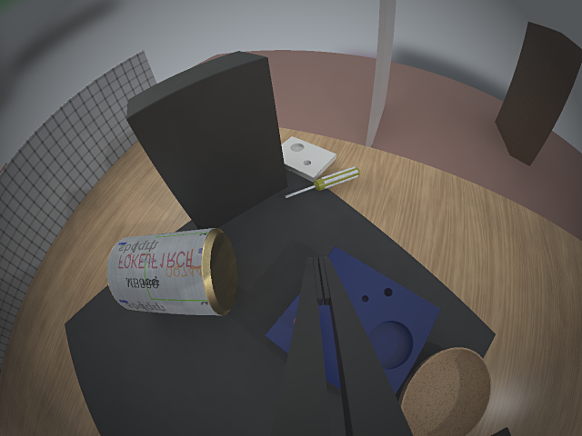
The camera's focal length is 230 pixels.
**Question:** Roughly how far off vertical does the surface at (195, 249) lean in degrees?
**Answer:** 85

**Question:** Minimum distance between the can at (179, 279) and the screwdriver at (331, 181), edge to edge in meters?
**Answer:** 0.09

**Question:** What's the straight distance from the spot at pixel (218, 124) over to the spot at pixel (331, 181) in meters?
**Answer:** 0.14

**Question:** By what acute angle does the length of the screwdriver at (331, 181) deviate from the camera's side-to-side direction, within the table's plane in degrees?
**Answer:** 22

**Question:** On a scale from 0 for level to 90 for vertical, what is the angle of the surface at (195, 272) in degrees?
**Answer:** 22

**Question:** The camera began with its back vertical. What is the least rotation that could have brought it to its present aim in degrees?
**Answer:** 55

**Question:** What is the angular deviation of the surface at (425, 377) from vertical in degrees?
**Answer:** 90

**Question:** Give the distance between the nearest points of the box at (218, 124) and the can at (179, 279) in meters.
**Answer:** 0.02

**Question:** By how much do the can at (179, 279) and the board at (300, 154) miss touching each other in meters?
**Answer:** 0.13

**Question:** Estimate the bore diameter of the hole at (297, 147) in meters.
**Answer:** 0.02

